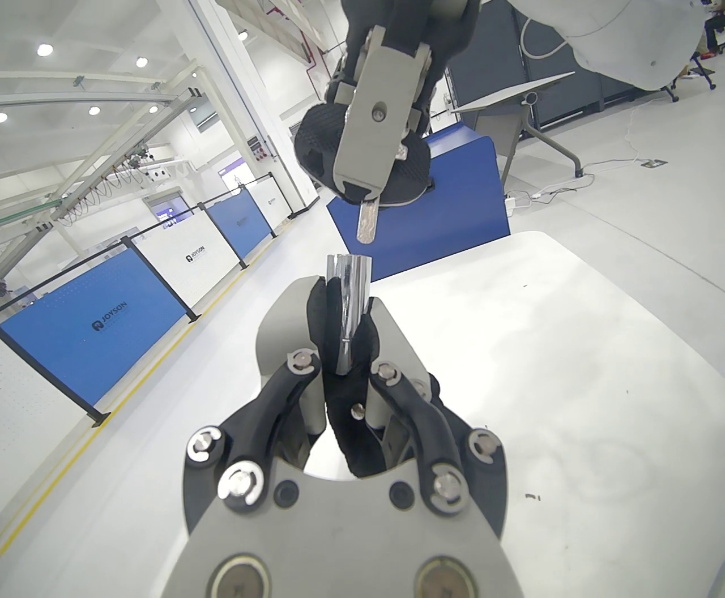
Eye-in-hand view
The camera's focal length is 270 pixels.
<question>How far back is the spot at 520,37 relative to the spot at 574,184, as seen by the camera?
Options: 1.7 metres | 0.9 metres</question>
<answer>0.9 metres</answer>
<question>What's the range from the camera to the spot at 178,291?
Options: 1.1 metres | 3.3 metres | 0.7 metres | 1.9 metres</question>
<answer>3.3 metres</answer>
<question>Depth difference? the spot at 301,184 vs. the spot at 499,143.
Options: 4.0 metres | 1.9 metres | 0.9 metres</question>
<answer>4.0 metres</answer>
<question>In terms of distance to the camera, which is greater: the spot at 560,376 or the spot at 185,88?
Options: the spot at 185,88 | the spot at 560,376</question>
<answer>the spot at 185,88</answer>
